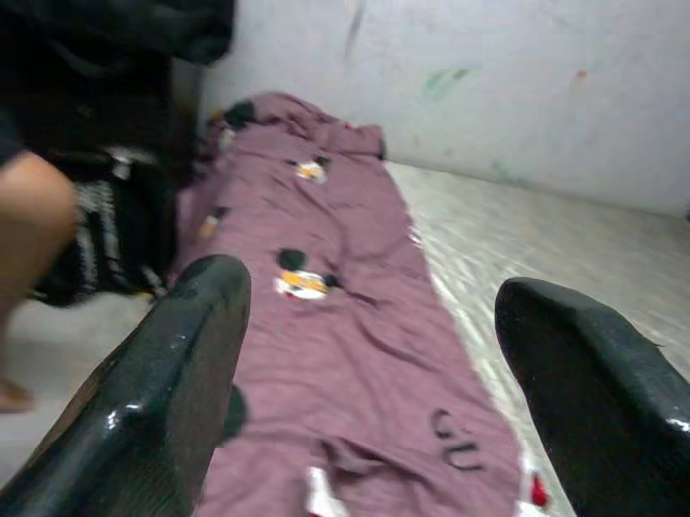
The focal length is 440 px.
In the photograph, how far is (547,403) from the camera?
0.081m

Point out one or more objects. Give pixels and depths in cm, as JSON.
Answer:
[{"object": "blanket", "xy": [356, 355], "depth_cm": 60.4}]

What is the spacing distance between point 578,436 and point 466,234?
3.367 feet

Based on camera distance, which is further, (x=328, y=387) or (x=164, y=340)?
(x=328, y=387)

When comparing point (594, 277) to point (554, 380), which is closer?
point (554, 380)

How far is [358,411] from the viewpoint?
52.8 centimetres

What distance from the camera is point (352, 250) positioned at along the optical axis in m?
0.801

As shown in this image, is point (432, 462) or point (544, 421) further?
point (432, 462)

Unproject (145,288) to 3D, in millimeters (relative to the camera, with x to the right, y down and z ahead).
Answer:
(-541, 85, 1161)

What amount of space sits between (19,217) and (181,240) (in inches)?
21.34

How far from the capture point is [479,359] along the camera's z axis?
691 mm

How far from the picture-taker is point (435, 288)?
0.802m

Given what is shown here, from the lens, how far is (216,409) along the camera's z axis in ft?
0.265

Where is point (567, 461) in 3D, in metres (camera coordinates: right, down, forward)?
(0.038, 0.035, 0.075)

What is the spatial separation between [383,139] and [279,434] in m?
0.965

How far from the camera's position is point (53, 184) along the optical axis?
580 millimetres

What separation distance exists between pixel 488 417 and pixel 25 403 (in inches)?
33.65

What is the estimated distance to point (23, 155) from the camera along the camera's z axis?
1.851ft
